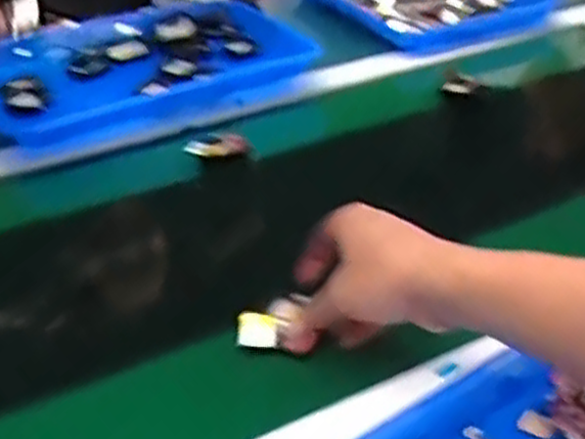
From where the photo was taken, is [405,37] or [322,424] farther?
[405,37]

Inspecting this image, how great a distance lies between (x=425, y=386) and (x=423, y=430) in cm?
4.2

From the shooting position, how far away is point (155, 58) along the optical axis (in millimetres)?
867

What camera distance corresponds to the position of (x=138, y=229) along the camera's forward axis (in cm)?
118.8

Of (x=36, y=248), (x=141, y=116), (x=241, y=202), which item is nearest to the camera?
(x=141, y=116)

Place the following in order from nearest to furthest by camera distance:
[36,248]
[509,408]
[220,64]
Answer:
[509,408]
[220,64]
[36,248]

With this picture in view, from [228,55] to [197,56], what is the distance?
3.6 centimetres

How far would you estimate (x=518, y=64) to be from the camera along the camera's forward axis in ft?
3.263

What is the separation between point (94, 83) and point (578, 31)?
1.806 feet

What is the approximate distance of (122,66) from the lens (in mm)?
856

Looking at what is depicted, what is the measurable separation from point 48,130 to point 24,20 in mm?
125

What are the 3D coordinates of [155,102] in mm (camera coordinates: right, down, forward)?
(-130, -111, 771)

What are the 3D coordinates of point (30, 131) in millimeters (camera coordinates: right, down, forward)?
(-236, -79, 735)

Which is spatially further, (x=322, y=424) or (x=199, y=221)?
(x=199, y=221)

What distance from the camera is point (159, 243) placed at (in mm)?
1208

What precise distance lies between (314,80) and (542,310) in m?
0.518

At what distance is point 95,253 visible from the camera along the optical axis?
1.173 meters

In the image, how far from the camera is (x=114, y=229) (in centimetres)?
117.2

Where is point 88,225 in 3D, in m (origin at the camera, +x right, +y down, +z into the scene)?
(-0.291, 0.009, 1.162)

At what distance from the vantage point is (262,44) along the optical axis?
0.879 m

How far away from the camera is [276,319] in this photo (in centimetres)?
51.6

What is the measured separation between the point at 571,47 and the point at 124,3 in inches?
22.83

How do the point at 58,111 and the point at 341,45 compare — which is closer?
the point at 58,111
